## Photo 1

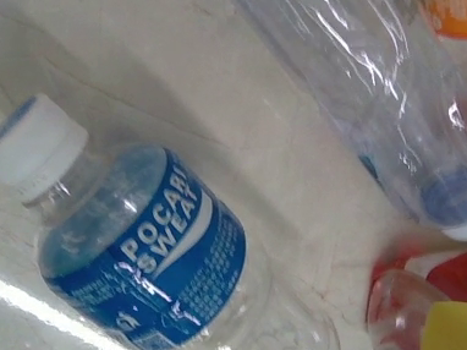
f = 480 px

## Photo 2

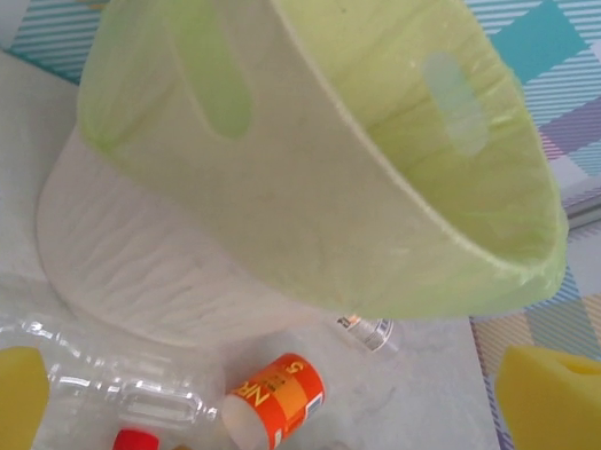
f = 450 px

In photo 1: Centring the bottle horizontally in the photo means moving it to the right.
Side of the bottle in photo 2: left.
